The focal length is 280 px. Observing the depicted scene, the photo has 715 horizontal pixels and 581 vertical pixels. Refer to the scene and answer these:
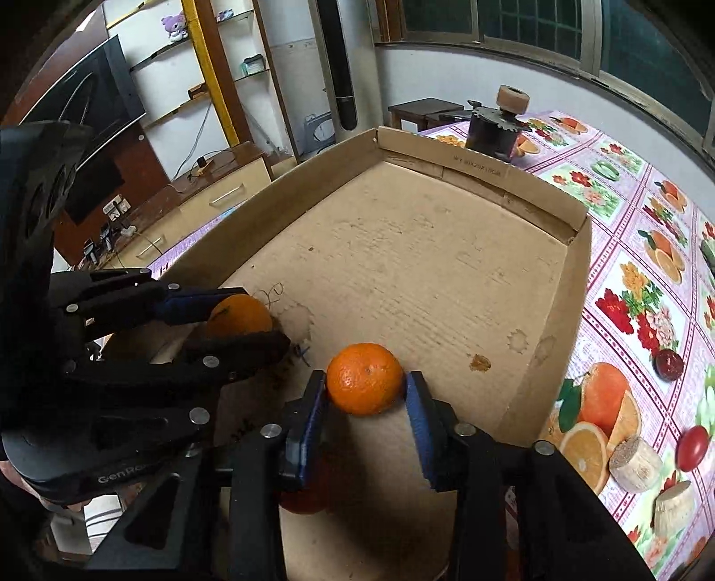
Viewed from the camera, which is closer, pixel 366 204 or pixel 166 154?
pixel 366 204

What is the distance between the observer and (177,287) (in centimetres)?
12.4

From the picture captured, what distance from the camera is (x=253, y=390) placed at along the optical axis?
5.26 inches

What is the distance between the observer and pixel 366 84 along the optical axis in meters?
1.351

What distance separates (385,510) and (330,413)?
0.054m

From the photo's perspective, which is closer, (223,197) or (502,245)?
(502,245)

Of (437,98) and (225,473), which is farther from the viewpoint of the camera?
(437,98)

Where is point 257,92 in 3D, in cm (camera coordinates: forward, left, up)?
(134.1, 73.6, 146.3)

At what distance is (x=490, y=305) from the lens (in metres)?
0.150

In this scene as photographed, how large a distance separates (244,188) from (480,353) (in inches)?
67.05

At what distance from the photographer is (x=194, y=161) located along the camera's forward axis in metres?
1.463

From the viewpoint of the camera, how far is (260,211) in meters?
0.181

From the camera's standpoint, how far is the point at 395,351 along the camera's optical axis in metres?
0.140

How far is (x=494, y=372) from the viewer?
128 mm

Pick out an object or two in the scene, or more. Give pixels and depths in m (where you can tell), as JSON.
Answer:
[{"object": "box floor", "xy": [425, 268], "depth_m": 0.168}, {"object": "tablecloth", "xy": [626, 201]}, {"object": "reddish fruit", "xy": [304, 496], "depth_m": 0.084}]

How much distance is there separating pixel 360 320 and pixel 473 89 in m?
1.603

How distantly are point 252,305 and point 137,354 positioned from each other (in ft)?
0.331

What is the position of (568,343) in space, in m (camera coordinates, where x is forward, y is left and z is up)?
(0.100, -0.094, -0.017)
